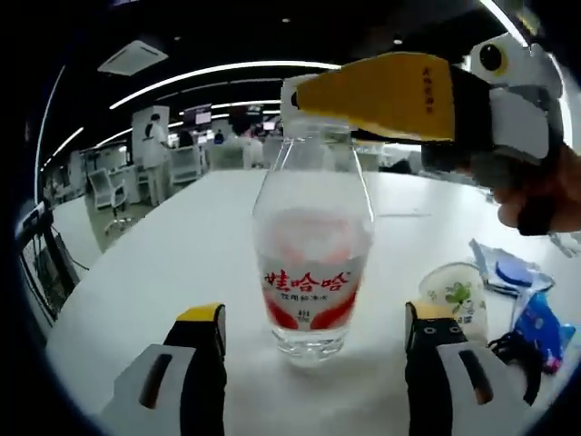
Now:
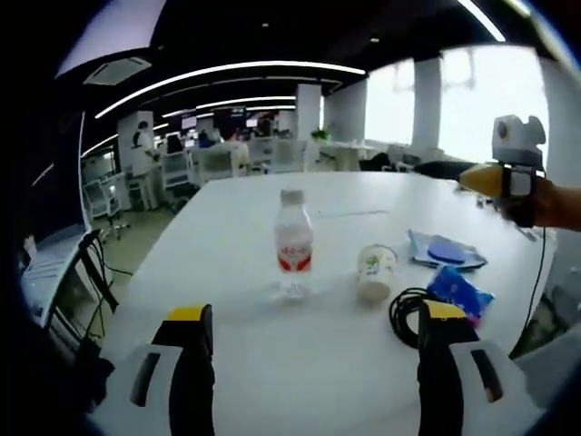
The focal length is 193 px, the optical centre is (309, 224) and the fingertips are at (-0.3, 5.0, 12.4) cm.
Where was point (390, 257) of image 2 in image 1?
[480, 284]
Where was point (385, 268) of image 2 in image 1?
[480, 304]
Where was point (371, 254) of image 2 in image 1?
[454, 280]
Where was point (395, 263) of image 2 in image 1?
[485, 295]
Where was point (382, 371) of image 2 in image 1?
out of view
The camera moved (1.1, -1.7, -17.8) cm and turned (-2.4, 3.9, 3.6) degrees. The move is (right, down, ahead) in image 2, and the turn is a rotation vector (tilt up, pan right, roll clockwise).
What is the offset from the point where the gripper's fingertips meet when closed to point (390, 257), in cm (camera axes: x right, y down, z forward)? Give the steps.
In image 1: (480, 284)
Lens distortion: too large to triangulate
Depth by eye ≈ 30.3 cm
Right of the camera ≈ 13.8 cm
Down from the camera ≈ 5.7 cm
Offset = (right, down, depth) - fingertips = (13.8, 5.7, 30.3) - (-0.3, 5.0, 12.4) = (14.1, 0.7, 17.9) cm
Between the fingers? no
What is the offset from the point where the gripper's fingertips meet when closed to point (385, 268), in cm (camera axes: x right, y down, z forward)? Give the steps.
In image 1: (480, 304)
Lens distortion: too large to triangulate
Depth by eye ≈ 28.1 cm
Right of the camera ≈ 12.0 cm
Down from the camera ≈ 7.0 cm
Offset = (right, down, depth) - fingertips = (12.0, 7.0, 28.1) - (-0.3, 5.0, 12.4) = (12.3, 2.0, 15.7) cm
Between the fingers? no
